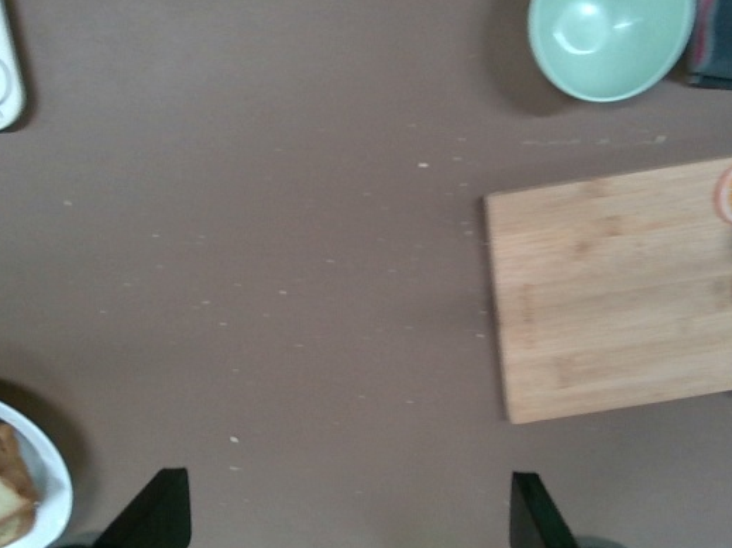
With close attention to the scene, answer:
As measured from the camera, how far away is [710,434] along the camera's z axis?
1.825ft

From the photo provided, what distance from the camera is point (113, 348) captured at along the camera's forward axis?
0.55 metres

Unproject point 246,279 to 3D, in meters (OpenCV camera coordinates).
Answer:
(-0.113, 0.006, 0.522)

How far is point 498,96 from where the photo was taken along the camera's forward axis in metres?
0.47

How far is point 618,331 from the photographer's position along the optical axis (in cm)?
51.3

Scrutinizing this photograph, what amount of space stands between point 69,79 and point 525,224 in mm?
411

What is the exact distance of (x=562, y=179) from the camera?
1.588 feet

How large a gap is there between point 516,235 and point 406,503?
32.0 centimetres

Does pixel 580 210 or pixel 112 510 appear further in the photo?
pixel 112 510

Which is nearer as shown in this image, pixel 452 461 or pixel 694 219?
pixel 694 219

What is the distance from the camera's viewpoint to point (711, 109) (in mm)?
462

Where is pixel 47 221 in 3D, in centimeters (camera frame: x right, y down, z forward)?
(-29.1, -4.8, 51.1)

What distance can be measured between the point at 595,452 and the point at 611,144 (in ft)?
1.06

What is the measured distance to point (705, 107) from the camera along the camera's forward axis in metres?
0.46

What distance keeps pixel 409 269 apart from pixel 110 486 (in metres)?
0.41

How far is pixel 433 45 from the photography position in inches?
17.95

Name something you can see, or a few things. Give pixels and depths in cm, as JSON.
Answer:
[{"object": "plate", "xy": [51, 488], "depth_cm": 56.3}]

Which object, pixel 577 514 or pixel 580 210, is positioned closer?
pixel 580 210
